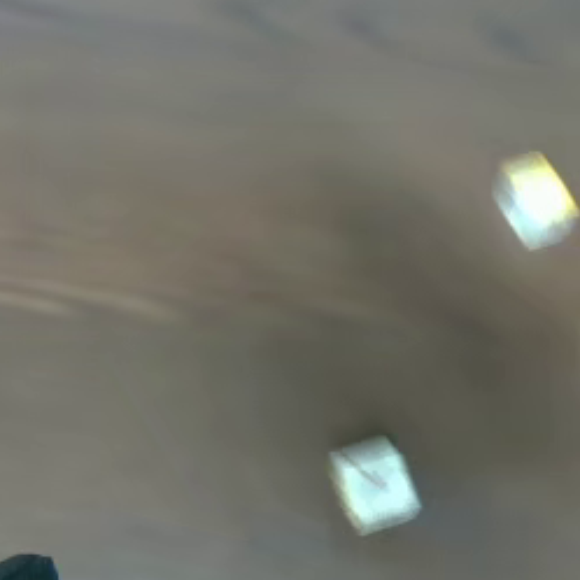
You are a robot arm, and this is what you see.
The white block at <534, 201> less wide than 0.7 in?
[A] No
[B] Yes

A

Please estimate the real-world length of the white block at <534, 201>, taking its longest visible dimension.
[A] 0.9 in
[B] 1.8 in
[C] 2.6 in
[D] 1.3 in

C

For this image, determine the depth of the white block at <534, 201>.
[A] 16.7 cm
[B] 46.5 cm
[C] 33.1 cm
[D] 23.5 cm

B

